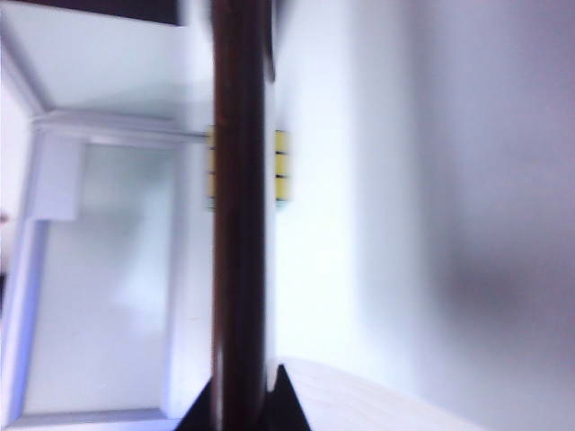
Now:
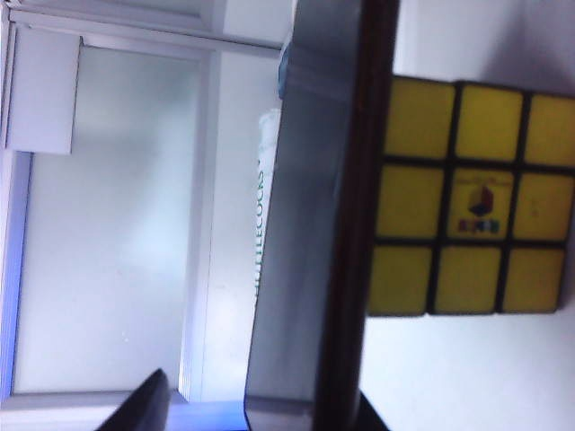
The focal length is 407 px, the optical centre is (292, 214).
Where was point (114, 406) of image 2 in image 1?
[105, 421]
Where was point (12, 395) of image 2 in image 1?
[20, 417]
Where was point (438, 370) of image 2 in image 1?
[275, 264]
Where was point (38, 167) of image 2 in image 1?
[51, 233]
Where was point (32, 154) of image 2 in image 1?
[48, 224]
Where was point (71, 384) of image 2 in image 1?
[70, 407]
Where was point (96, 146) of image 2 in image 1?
[96, 215]
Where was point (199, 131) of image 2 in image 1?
[174, 200]
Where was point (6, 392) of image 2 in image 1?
[16, 414]
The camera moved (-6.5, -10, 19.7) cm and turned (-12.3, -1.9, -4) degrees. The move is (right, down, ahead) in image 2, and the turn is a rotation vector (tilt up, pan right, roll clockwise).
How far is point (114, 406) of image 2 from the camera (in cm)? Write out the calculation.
In image 1: (105, 421)
Lens distortion: small
Corrected for the turn = (105, 421) rotated by (12.3, 1.9, 4) degrees = (125, 307)
Parallax in y = 307 - 406 = -99 px
Pixels from centre = 307 - 214 = 93 px
Depth = (focal length * move down - pixels from centre * move ahead) / parallax = (407 * (-10) - 93 * 19.7) / (-99) = (-4070 - 1832.1) / (-99) = -5902.1 / (-99) = 59.6 cm
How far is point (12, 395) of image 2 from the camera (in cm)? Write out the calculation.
In image 1: (20, 417)
Lens distortion: small
Corrected for the turn = (20, 417) rotated by (12.3, 1.9, 4) degrees = (48, 298)
Parallax in y = 298 - 395 = -97 px
Pixels from centre = 298 - 214 = 84 px
Depth = (focal length * move down - pixels from centre * move ahead) / parallax = (407 * (-10) - 84 * 19.7) / (-97) = (-4070 - 1654.8) / (-97) = -5724.8 / (-97) = 59.0 cm
